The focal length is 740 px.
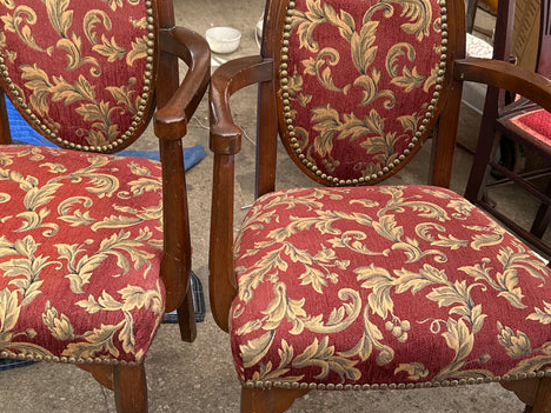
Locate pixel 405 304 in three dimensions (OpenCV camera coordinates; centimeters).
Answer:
(19, 15, 111)

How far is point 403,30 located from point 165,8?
45 centimetres

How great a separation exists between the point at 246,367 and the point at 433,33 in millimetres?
737

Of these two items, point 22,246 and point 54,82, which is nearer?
point 22,246

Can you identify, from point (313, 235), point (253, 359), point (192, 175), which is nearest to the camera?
point (253, 359)

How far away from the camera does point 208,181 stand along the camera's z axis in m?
2.36

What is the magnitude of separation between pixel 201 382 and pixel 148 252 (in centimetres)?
59

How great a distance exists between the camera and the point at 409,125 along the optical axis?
57.8 inches

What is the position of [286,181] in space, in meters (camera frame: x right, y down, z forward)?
(0.04, -0.08, 2.41)

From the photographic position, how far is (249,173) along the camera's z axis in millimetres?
2511

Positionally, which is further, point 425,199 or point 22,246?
point 425,199

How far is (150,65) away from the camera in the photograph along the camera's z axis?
143cm

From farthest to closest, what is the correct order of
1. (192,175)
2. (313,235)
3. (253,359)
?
(192,175), (313,235), (253,359)

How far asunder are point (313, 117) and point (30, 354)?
679 millimetres

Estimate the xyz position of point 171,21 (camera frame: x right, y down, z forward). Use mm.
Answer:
(-201, -356, 1422)

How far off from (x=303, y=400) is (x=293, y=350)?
2.13 ft

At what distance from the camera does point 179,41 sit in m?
1.37

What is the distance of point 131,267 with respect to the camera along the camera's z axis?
1154 mm

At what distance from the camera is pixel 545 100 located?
4.22 feet

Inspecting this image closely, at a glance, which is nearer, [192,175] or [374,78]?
[374,78]

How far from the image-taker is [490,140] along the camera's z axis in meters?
1.89

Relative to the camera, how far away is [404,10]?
1384 mm

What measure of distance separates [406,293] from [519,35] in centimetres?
185
